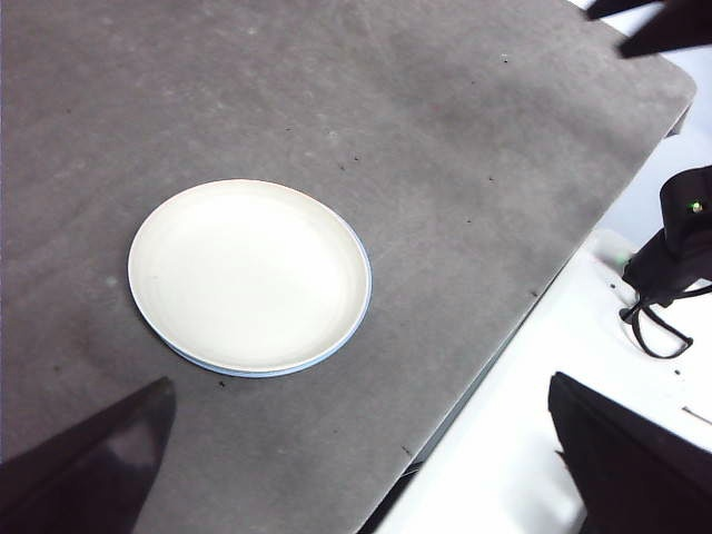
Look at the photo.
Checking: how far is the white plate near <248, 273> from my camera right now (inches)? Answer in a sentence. The z-distance from the camera to the white plate near <248, 273> is 18.5 in.
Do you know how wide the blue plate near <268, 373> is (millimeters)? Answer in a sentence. The blue plate near <268, 373> is approximately 213 mm in width.
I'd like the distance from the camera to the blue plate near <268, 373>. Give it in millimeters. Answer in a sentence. The blue plate near <268, 373> sits 414 mm from the camera.
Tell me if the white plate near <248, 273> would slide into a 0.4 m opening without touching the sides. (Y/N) Y
